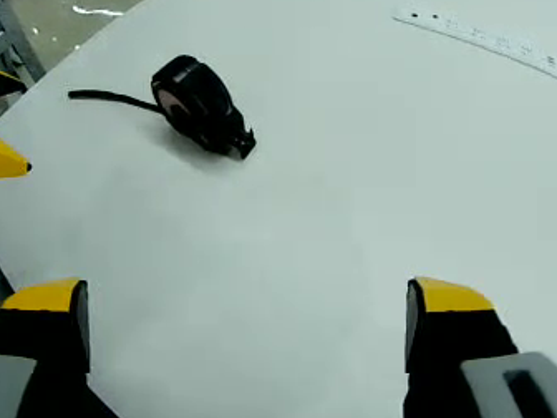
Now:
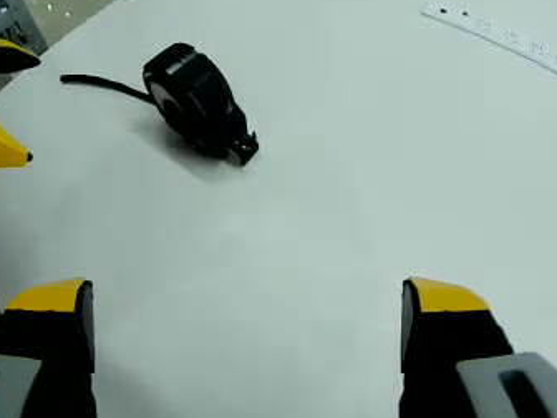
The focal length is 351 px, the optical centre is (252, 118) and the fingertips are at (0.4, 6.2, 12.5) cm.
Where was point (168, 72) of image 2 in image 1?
[175, 80]
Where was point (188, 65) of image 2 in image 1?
[192, 73]
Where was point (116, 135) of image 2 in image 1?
[126, 141]
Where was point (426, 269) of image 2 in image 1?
[426, 265]
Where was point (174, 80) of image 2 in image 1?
[180, 87]
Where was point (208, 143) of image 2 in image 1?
[211, 140]
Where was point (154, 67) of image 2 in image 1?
[162, 76]
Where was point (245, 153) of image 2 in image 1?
[244, 148]
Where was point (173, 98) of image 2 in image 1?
[180, 102]
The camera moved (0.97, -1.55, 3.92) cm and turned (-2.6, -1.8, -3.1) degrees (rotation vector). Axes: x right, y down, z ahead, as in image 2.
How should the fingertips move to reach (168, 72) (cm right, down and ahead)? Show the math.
Match in image 1: (175, 80)
Lens distortion: small
With the camera's turn undone = (175, 80) rotated by (2.6, 1.8, 3.1) degrees = (189, 60)
Shift in x = 189 − 168 = 21 px
Pixels from centre = 189 − 252 = -63 px
Depth = (focal length × move right − pixels from centre × move ahead) ÷ shift = (351 × 0.97 − (-63) × 3.92) ÷ 21 = (340.47 − (-246.96)) ÷ 21 = 587.43 ÷ 21 = 28.0 cm
Right of the camera ≈ -6.9 cm
Down from the camera ≈ -3.8 cm
From the fingertips = (right, down, depth) − fingertips = (-6.9, -3.8, 28.0) − (0.4, 6.2, 12.5) = (-7.3, -10.0, 15.5) cm
Would the fingertips close on that exact spot? no
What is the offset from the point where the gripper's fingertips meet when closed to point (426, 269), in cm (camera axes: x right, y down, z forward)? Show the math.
Match in image 1: (426, 265)
Lens distortion: too large to triangulate
Estimated depth ≈ 22.0 cm
Right of the camera ≈ 12.9 cm
Down from the camera ≈ 11.2 cm
From the fingertips = (right, down, depth) − fingertips = (12.9, 11.2, 22.0) − (0.4, 6.2, 12.5) = (12.5, 5.0, 9.5) cm
Would the fingertips close on that exact spot? no
